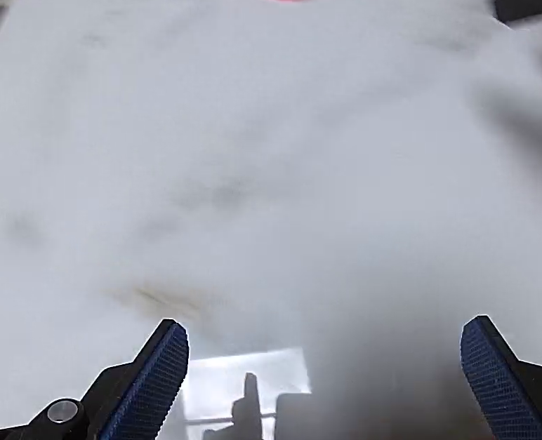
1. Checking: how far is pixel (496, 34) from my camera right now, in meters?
0.248
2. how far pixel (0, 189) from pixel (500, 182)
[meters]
0.291
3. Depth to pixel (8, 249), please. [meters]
0.215
